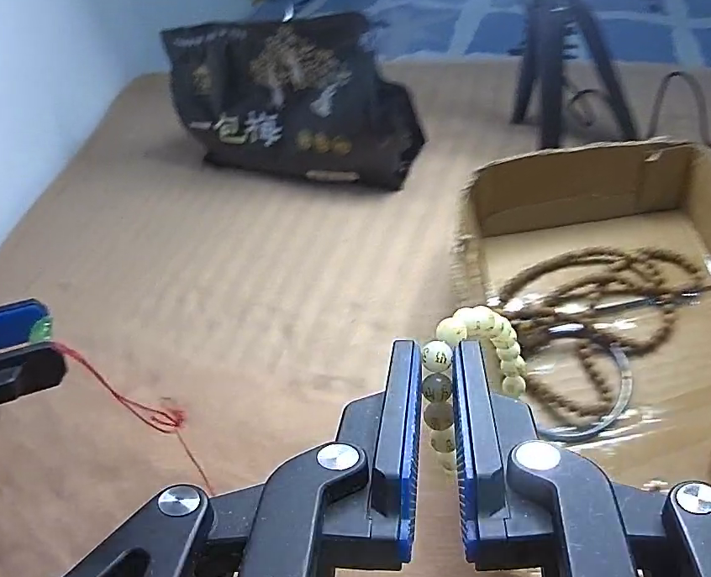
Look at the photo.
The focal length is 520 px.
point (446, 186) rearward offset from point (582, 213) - 7.2 centimetres
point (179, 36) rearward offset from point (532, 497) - 33.9 centimetres
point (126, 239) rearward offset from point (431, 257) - 10.7 centimetres
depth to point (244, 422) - 31.8 centimetres
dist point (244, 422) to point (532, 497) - 26.7 centimetres
